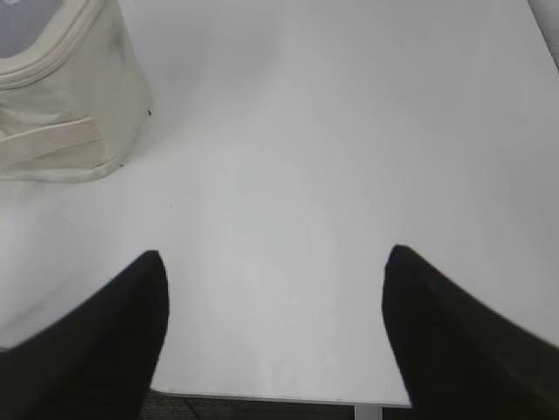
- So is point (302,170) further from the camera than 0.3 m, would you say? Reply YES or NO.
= YES.
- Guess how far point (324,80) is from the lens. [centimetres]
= 46.5
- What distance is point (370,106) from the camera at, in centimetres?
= 44.3
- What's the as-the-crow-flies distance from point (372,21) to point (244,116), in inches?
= 8.4
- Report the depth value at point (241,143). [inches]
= 16.5
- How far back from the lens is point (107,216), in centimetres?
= 37.3
